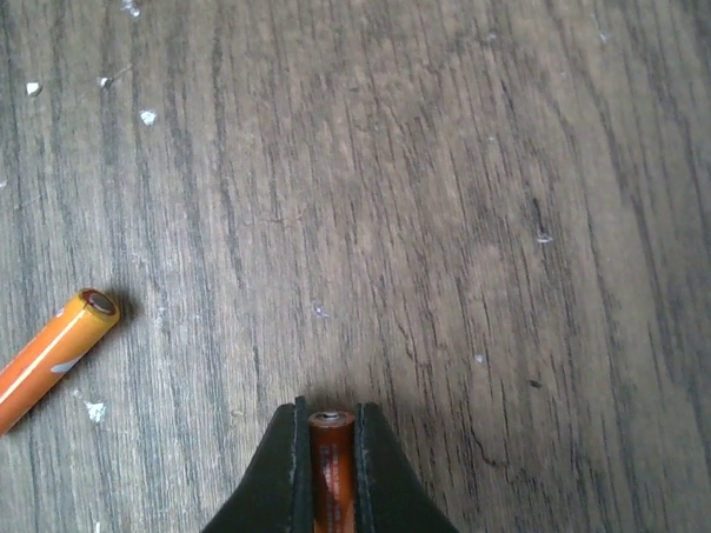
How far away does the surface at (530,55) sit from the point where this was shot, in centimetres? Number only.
9.9
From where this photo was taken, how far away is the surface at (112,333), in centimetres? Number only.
10.4
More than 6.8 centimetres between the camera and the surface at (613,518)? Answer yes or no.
yes
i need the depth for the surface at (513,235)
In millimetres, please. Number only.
98
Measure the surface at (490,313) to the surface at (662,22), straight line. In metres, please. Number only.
0.071
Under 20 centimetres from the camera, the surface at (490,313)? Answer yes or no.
yes
